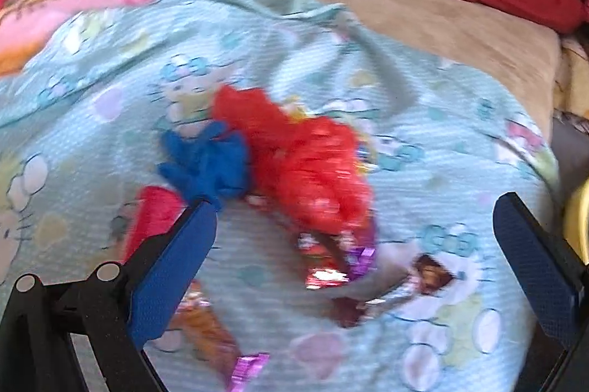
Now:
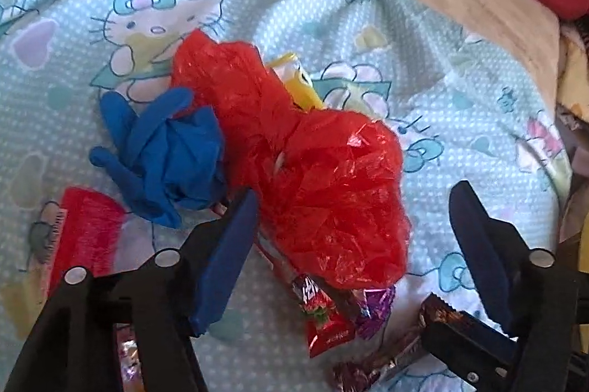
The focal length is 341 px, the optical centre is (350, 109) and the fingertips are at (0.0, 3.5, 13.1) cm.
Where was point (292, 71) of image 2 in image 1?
[295, 106]
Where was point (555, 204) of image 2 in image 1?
[542, 190]
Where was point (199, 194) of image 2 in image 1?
[236, 185]
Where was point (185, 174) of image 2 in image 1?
[224, 172]
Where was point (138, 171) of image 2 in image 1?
[191, 174]
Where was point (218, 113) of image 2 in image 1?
[243, 134]
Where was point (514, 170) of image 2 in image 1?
[491, 163]
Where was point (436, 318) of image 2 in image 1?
[425, 273]
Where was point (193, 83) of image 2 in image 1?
[225, 118]
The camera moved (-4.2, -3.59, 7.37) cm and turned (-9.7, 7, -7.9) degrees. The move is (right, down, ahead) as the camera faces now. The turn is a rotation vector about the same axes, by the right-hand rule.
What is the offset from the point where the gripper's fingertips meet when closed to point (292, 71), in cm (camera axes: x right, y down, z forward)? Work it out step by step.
Same point in image 1: (295, 106)
Lens distortion: small
With the camera's turn undone = (295, 106) rotated by (9.7, -7, 7.9) degrees = (255, 36)
Shift in x = 255 - 292 = -37 px
Pixels from centre = 255 - 350 = -95 px
Depth = (focal length × move right - pixels from centre × move ahead) / shift = (341 × (-4.2) - (-95) × 7.37) / (-37) = (-1432.2 - (-700.15)) / (-37) = -732.05 / (-37) = 19.8 cm
Right of the camera = (x - centre x) × depth / focal length = (292 - 350) × 19.8 / 341 = -3.4 cm
Down from the camera = (y - centre y) × depth / focal length = (71 - 109) × 19.8 / 341 = -2.2 cm
From the fingertips = (right, down, depth) - fingertips = (-3.4, -2.2, 19.8) - (0.0, 3.5, 13.1) = (-3.4, -5.7, 6.7) cm
Is that point where the fingertips would close? no
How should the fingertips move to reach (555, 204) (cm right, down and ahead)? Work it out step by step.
Same point in image 1: (542, 190)
Lens distortion: too large to triangulate
Depth ≈ 26.7 cm
Right of the camera ≈ 19.2 cm
Down from the camera ≈ 9.0 cm
From the fingertips = (right, down, depth) - fingertips = (19.2, 9.0, 26.7) - (0.0, 3.5, 13.1) = (19.2, 5.5, 13.6) cm
Is that point where the fingertips would close? no
